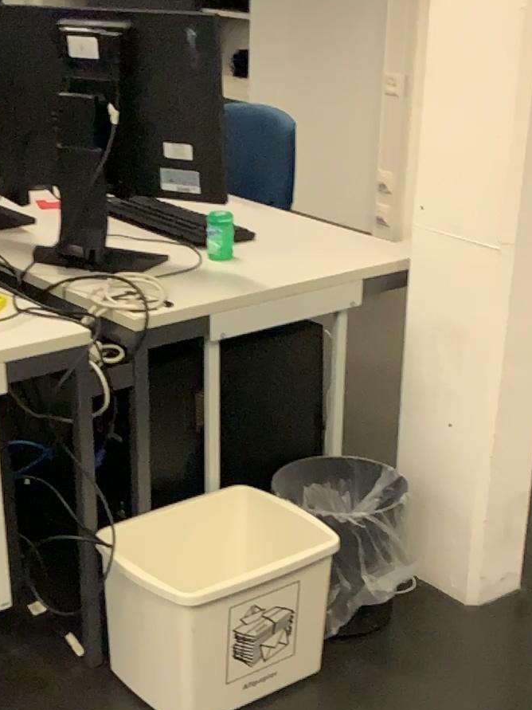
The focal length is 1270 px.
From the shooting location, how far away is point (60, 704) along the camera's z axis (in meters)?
2.46

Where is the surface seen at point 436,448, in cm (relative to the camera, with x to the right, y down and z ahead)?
(38, 21, 282)

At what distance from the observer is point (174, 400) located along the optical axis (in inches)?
102

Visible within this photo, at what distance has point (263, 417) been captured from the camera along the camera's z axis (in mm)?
2792

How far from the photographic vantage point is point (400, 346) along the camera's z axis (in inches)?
112

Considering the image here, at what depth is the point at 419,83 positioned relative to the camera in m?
2.67

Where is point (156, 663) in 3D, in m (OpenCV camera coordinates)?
(-0.21, 0.58, 2.36)

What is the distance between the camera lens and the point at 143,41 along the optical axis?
2.62 meters

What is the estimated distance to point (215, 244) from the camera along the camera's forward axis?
2.87m

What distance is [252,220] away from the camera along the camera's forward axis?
309cm

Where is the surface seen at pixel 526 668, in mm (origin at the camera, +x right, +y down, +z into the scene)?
(539, 649, 2616)

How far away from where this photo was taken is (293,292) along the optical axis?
8.71 ft
